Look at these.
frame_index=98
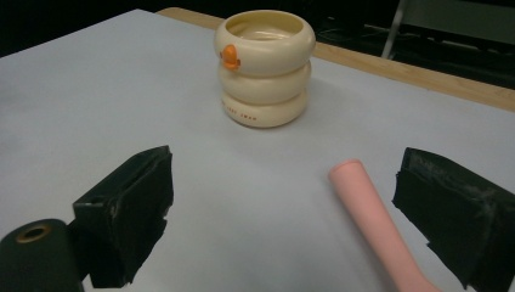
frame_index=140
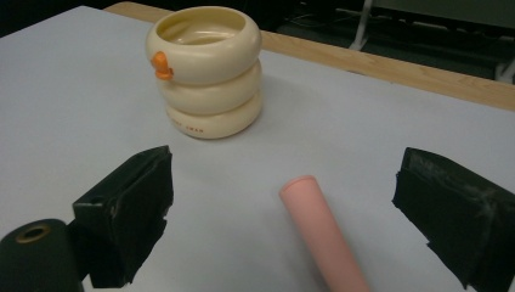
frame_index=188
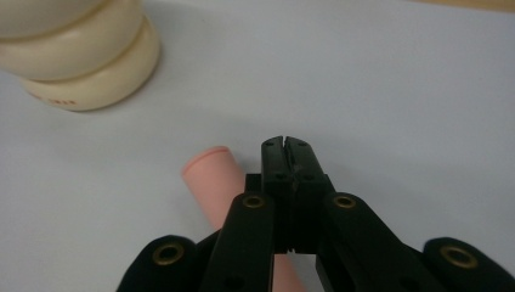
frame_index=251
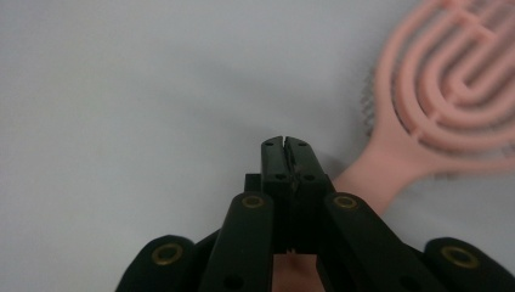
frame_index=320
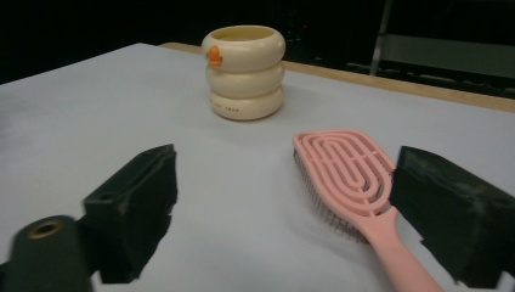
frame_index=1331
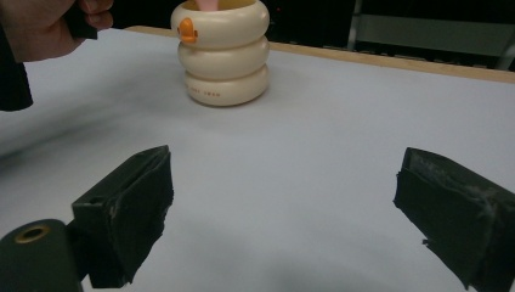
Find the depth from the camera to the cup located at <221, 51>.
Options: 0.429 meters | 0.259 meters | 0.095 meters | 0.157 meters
0.259 meters
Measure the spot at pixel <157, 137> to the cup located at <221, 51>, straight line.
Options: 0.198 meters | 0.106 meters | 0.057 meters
0.106 meters
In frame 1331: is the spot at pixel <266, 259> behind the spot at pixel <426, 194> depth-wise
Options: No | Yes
Yes
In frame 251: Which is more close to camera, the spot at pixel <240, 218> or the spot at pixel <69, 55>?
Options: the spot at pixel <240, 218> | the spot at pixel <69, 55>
the spot at pixel <240, 218>
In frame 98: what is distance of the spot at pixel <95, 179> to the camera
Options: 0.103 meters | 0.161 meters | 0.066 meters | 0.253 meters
0.253 meters
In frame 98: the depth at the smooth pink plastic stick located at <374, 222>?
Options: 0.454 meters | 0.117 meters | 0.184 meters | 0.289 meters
0.184 meters
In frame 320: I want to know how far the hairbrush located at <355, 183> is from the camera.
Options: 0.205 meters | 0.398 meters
0.205 meters
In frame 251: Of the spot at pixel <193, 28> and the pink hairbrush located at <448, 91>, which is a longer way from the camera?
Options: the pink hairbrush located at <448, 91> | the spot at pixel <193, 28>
the spot at pixel <193, 28>
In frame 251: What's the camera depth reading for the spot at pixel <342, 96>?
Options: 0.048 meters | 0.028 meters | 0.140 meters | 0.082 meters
0.140 meters
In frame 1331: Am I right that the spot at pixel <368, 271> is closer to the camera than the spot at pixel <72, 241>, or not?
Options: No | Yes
No
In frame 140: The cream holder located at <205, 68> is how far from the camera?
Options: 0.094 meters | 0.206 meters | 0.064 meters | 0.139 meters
0.206 meters
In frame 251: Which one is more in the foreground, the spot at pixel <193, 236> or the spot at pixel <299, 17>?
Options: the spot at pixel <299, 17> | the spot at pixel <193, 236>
the spot at pixel <193, 236>
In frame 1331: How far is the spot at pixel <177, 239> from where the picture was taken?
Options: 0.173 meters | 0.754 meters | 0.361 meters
0.173 meters
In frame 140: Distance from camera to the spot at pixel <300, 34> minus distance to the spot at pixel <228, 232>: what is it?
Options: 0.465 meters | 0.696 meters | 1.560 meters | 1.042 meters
1.560 meters
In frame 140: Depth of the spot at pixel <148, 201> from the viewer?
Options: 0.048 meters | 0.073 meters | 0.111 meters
0.073 meters
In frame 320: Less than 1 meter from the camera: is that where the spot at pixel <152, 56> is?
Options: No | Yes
Yes
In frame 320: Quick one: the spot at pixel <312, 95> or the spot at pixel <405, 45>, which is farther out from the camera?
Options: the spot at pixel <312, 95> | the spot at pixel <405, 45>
the spot at pixel <405, 45>
